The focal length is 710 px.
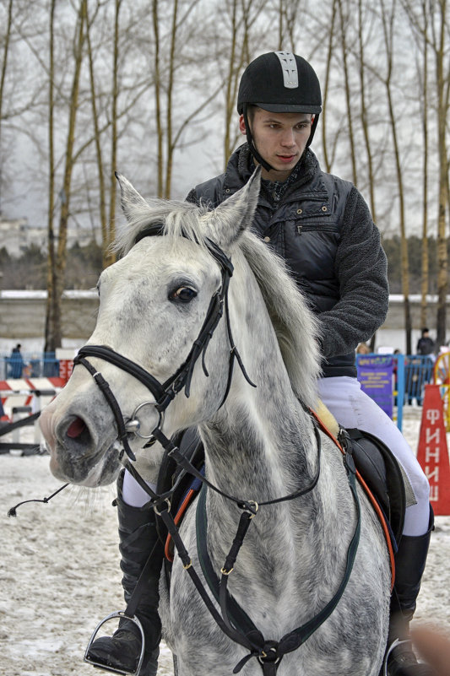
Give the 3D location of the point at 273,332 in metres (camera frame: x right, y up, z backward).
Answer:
(0.16, 0.02, -2.30)

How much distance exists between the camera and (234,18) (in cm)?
1958

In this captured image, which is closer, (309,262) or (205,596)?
(205,596)

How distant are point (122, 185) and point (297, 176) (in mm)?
846

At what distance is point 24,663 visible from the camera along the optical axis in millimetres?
4305

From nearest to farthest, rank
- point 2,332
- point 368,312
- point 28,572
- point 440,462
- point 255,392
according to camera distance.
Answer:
point 255,392 → point 368,312 → point 28,572 → point 440,462 → point 2,332

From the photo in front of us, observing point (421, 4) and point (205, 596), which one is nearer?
point (205, 596)

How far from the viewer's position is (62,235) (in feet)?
65.6

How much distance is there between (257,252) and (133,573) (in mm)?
1564

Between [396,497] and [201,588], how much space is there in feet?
3.13

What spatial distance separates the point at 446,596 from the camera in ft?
18.3

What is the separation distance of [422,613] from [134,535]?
10.3 feet

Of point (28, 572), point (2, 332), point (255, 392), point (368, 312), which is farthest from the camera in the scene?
point (2, 332)

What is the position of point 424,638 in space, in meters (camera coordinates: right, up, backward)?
(0.58, -0.88, -2.07)

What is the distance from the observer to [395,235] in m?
26.2

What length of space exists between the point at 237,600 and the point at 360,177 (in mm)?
22902

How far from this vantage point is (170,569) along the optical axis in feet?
9.47

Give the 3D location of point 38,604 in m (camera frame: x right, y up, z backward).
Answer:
(-1.38, -1.98, -5.26)

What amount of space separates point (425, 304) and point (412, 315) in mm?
17543

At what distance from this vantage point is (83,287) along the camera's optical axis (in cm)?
3878

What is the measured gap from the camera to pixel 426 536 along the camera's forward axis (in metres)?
2.87

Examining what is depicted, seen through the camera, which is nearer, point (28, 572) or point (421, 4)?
point (28, 572)

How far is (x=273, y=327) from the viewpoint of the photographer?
2365 mm
